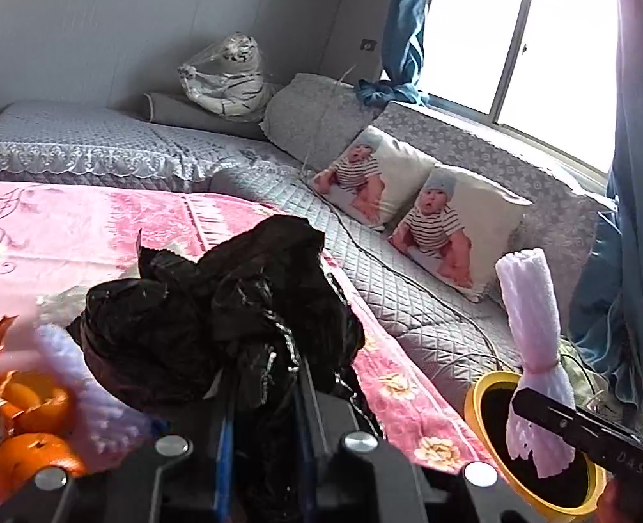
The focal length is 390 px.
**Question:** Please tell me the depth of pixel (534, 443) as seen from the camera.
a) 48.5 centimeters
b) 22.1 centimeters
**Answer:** b

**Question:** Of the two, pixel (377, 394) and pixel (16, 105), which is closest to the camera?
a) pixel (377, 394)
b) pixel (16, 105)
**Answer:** a

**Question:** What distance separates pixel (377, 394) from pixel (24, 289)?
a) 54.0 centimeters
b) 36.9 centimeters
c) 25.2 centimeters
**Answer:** b

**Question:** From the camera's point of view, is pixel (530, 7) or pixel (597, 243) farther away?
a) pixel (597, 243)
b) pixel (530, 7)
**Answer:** b

